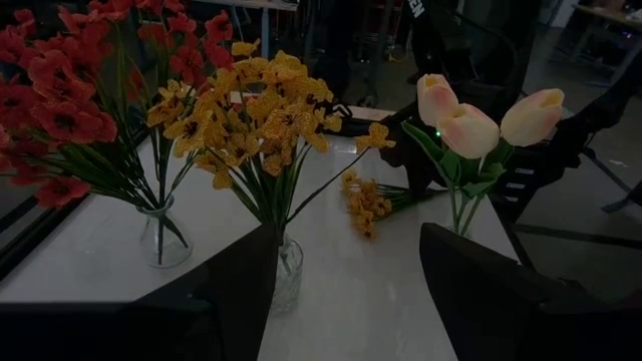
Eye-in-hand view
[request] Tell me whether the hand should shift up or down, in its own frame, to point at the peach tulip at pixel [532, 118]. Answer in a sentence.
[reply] In the end effector's frame, the vertical direction toward the peach tulip at pixel [532, 118] is up.
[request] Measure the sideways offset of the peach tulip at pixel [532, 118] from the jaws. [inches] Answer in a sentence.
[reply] The side offset from the fingertips to the peach tulip at pixel [532, 118] works out to 5.2in to the right.
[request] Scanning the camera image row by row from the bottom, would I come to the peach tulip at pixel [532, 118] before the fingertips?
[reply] No.
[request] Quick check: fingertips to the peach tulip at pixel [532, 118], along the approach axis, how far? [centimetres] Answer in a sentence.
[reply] The forward distance from the fingertips along the gripper's pointing direction to the peach tulip at pixel [532, 118] is 12.7cm.
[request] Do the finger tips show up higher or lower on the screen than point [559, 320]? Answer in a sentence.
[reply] In the 2D image, the finger tips appear higher than point [559, 320].
